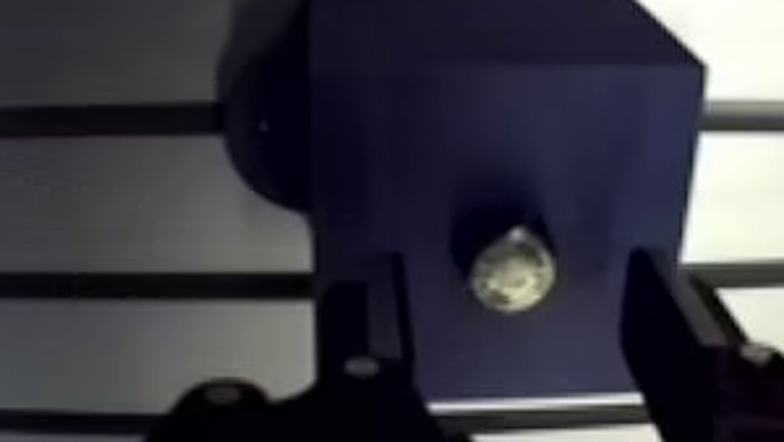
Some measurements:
Q1. Guess how far the bolt seen at (516, 262) is from the lens. Answer in centimeters. Round it. Return JSON.
A1. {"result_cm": 18}

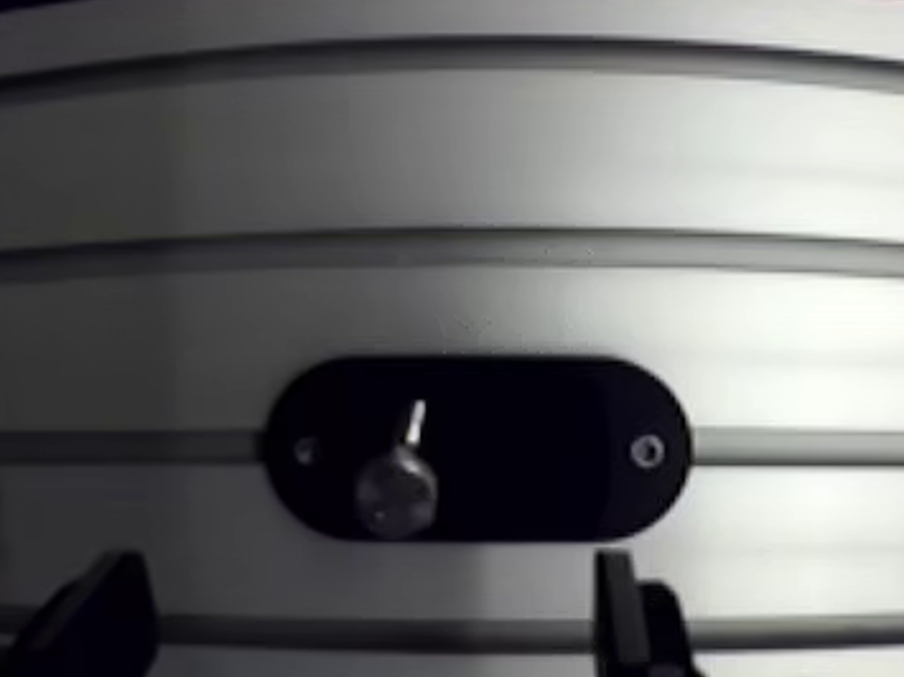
Q2. Guess how far the black oblong fixture seen at (538, 426) is from the lens. Answer in centimeters. Round it. Return JSON.
A2. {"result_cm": 23}

